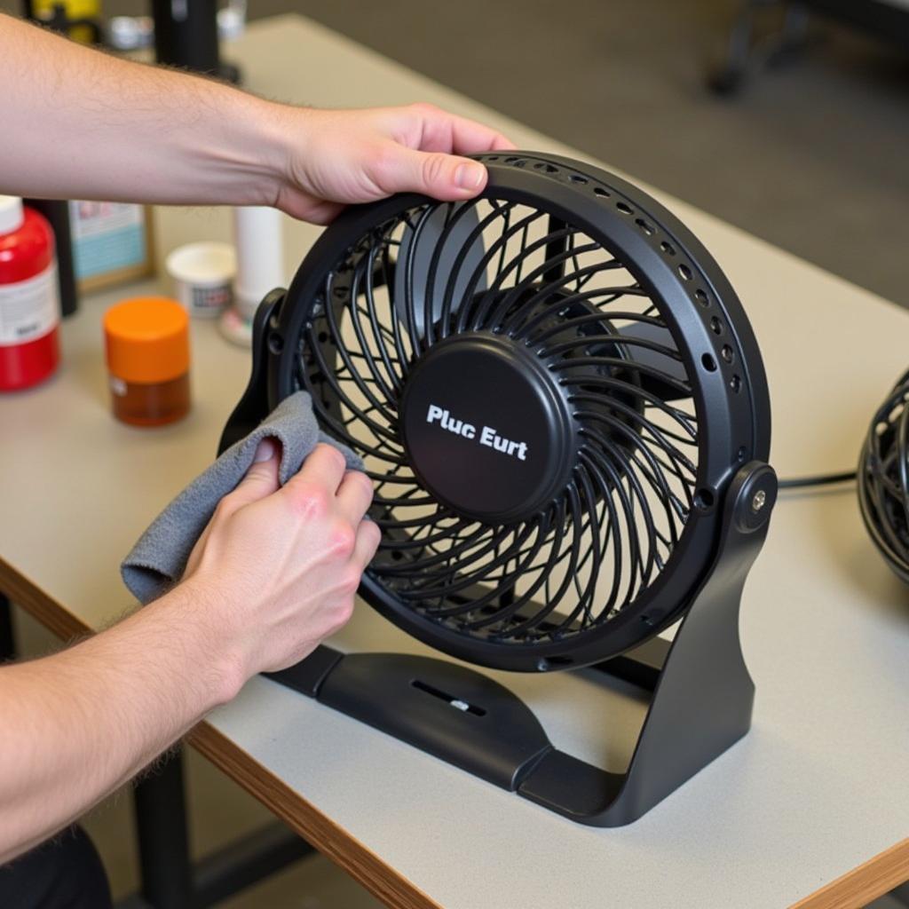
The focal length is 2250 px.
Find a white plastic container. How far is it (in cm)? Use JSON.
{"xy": [254, 267], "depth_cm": 162.8}
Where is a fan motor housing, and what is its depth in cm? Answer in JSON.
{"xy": [488, 427], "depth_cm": 119.9}
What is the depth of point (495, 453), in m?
1.200
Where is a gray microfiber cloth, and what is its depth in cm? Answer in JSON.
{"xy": [211, 488], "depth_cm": 125.8}
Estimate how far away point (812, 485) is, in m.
1.505
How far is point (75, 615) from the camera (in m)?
1.370
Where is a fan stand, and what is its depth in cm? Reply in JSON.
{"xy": [519, 739], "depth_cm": 127.6}
